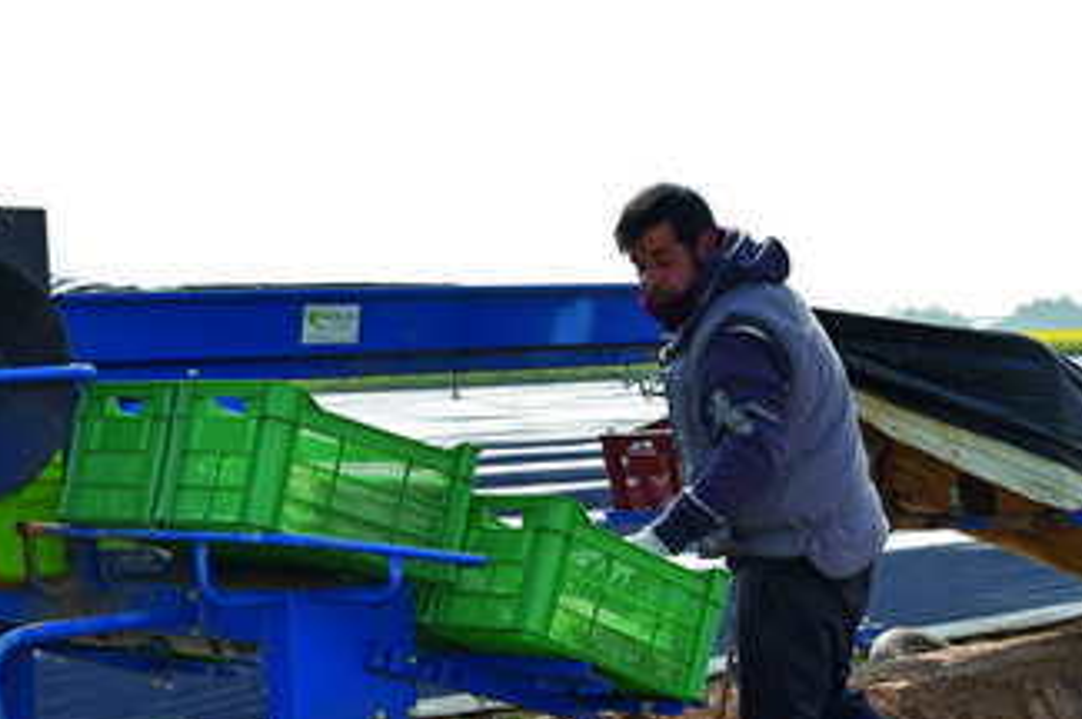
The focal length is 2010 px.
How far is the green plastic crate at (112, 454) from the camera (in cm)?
470.7
